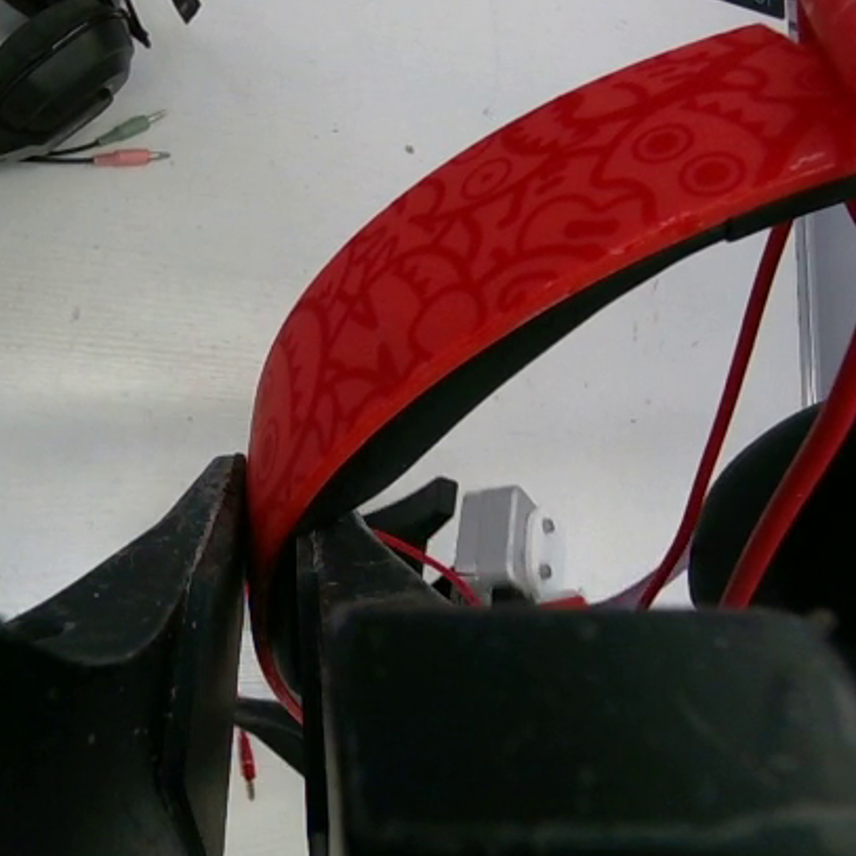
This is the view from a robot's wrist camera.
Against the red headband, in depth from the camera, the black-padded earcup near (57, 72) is farther.
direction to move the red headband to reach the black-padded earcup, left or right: left
